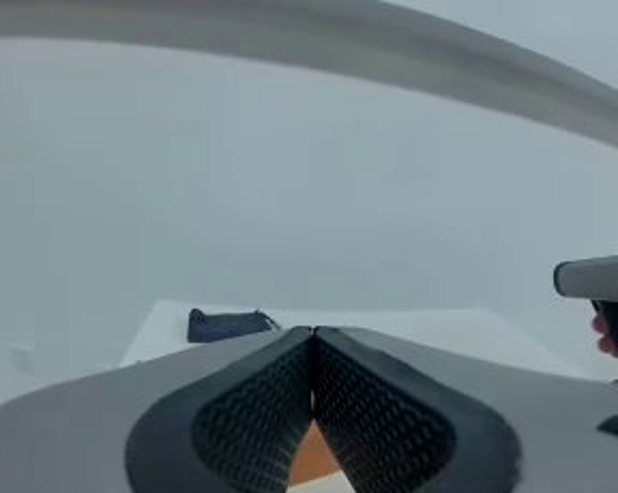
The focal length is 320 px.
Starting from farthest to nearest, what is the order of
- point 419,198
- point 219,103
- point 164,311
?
1. point 419,198
2. point 219,103
3. point 164,311

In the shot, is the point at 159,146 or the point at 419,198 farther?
the point at 419,198

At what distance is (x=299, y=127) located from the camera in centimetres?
80.5

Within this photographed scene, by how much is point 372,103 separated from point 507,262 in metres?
0.739

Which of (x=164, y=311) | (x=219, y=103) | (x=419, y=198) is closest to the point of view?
(x=164, y=311)

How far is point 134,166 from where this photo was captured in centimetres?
76.0

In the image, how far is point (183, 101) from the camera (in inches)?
28.96

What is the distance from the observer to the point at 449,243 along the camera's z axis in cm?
98.6

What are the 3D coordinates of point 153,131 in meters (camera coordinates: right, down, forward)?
(-0.402, -0.280, 0.744)

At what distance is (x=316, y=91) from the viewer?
0.785 meters

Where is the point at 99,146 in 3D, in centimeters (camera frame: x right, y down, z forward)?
(-54.8, -23.7, 73.0)

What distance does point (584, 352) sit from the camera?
4.400ft

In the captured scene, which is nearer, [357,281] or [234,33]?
[234,33]

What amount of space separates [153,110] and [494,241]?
1.121 metres

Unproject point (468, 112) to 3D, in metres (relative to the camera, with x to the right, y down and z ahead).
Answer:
(0.500, -0.397, 0.878)

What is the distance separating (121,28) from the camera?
649 mm

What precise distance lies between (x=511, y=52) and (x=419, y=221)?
585 mm

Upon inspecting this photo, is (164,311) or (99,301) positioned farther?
(99,301)

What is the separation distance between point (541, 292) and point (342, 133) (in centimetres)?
101.5

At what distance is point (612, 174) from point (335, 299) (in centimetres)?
131.2

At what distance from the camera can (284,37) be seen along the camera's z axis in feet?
2.392

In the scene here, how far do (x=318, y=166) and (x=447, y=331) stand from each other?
1.691 feet

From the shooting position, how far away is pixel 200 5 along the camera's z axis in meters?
0.664
